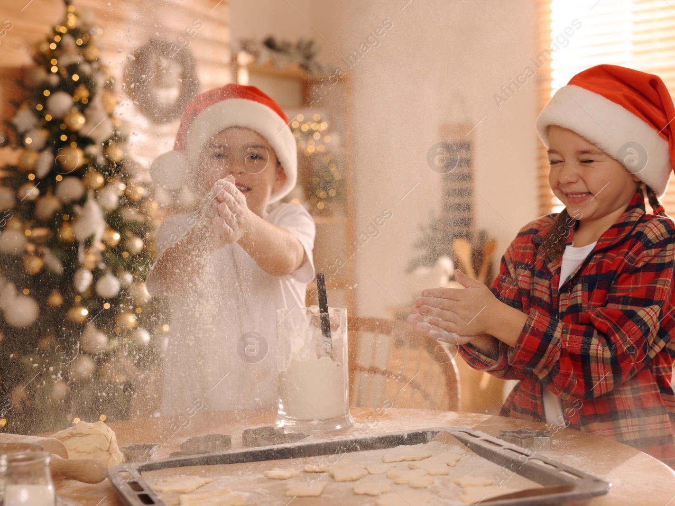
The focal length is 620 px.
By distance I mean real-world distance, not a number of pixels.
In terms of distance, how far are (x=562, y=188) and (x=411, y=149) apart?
0.27m

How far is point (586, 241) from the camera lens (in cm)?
107

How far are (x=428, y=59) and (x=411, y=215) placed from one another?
287 mm

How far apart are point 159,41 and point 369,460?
28.8 inches

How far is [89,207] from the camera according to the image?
3.33 ft

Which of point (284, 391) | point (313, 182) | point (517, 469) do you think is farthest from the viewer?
point (313, 182)

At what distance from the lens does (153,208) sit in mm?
1009

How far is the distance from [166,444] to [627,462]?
581 millimetres

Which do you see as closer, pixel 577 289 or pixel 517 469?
pixel 517 469

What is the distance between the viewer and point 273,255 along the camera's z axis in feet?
3.46

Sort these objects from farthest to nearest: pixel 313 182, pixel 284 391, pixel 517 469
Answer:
pixel 313 182 → pixel 284 391 → pixel 517 469

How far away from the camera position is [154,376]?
102cm

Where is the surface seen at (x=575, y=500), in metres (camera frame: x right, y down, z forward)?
(0.21, 0.22, 0.55)

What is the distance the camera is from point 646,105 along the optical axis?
1.03 m

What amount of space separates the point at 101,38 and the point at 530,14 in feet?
2.57

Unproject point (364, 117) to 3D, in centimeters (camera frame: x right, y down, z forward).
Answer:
(5, -24, 110)

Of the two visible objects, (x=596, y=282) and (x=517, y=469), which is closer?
(x=517, y=469)

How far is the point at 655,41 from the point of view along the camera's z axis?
149 cm

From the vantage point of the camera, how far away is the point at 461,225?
3.84 feet

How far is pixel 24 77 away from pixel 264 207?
0.44 metres

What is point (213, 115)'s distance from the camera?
1028mm

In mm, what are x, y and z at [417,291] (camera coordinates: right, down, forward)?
(146, 70, 1138)
